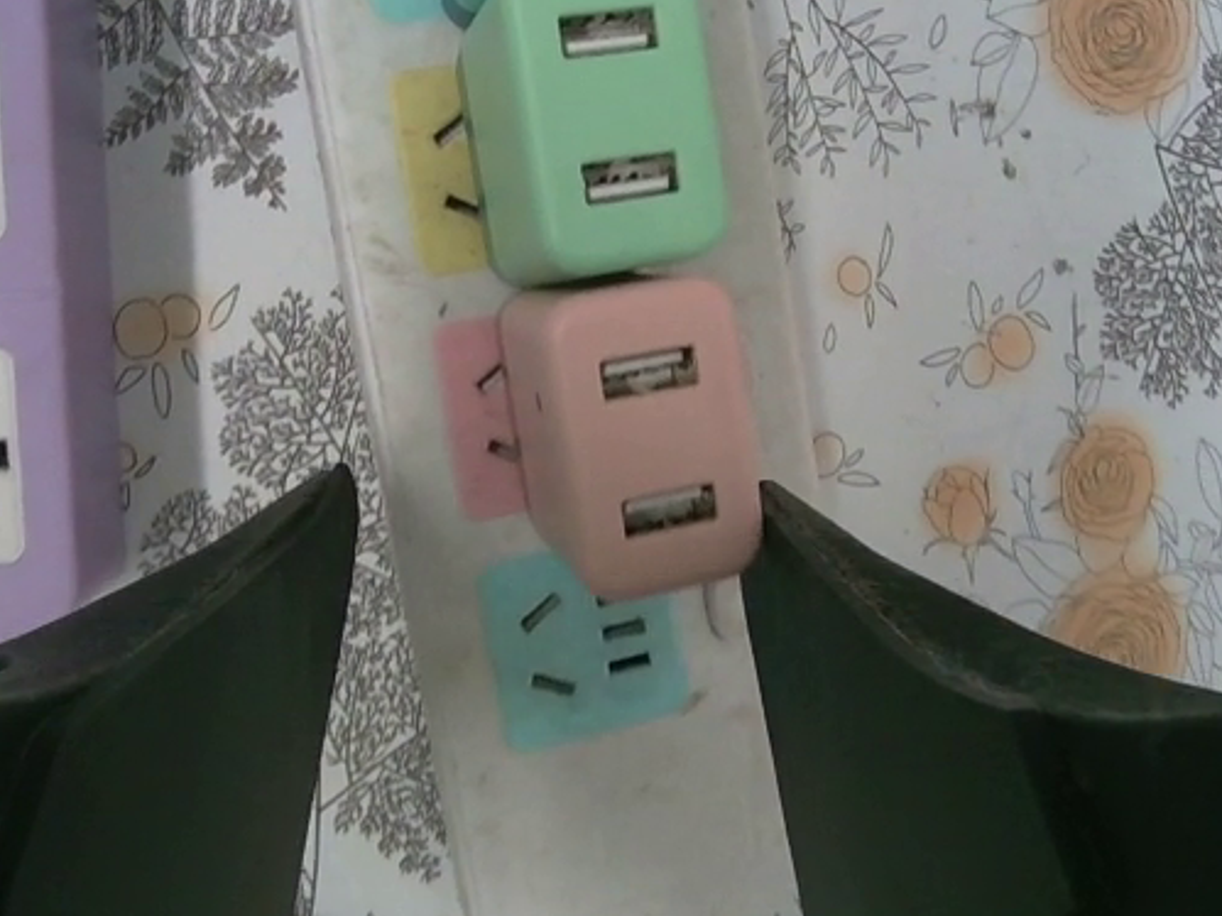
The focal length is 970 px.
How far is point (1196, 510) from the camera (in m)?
0.23
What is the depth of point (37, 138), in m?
0.15
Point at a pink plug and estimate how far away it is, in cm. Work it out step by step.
Pixel: (630, 397)
Endpoints: (610, 285), (663, 591)
Size in pixels = sqrt((663 - 610)^2 + (591 - 285)^2) = 311 px
Actual size: about 4.0 cm
Distance from the camera = focal length * actual size / size in pixels = 970 * 4.0 / 311 = 12.5 cm
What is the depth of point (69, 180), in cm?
15.6
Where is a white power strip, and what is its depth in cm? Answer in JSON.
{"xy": [630, 843], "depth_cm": 17.5}
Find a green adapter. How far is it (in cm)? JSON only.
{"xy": [586, 91], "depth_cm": 11.8}
